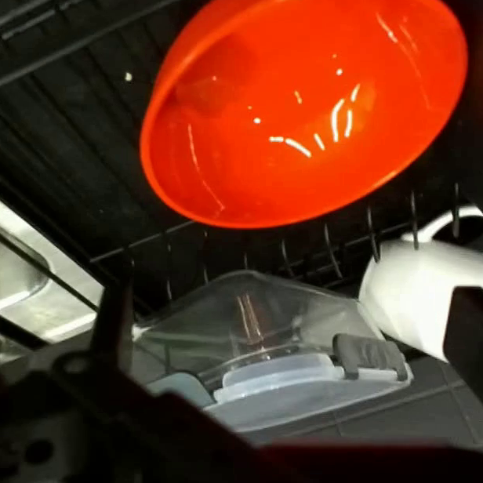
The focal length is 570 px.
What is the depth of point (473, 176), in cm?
30.0
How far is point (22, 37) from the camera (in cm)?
24.4
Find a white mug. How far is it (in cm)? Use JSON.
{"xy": [412, 280], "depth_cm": 41.0}
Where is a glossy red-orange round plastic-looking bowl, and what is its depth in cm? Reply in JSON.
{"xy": [307, 90], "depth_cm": 28.5}
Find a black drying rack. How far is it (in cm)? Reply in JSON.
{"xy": [12, 70], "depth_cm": 16.2}
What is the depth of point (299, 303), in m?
0.356
